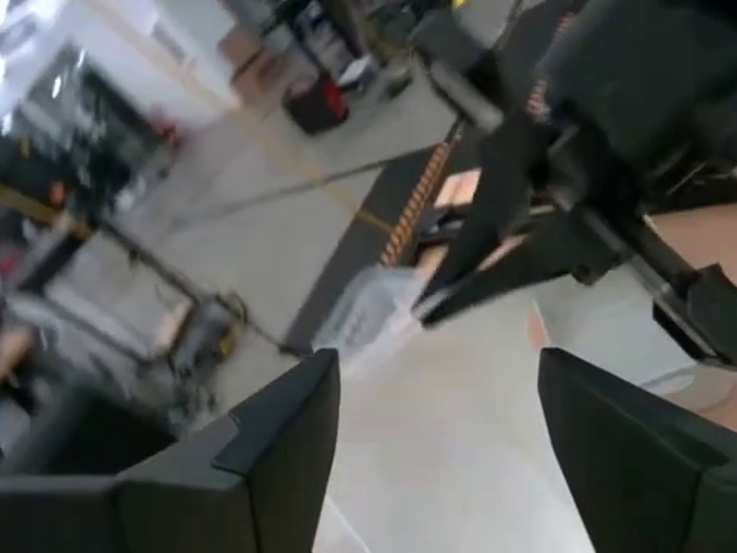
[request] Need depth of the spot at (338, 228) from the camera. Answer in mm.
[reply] Around 2889 mm
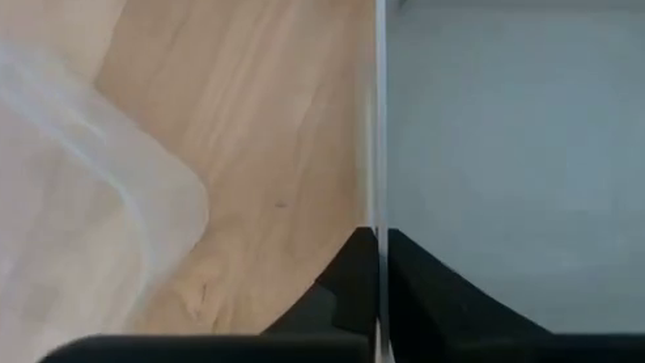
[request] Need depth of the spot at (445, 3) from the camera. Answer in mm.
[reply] Around 169 mm
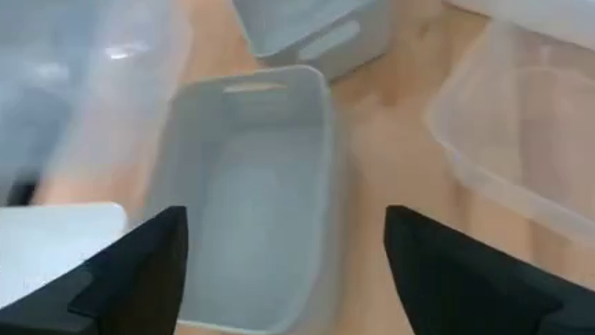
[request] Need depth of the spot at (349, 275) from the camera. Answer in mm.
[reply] Around 367 mm
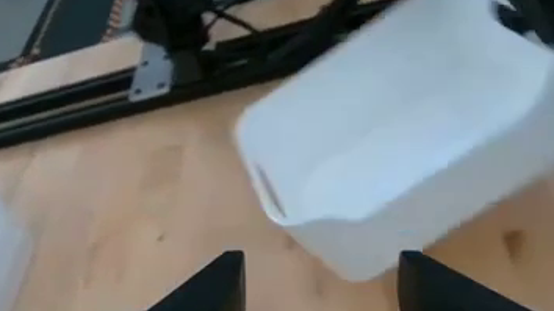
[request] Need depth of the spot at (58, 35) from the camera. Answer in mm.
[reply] Around 2506 mm
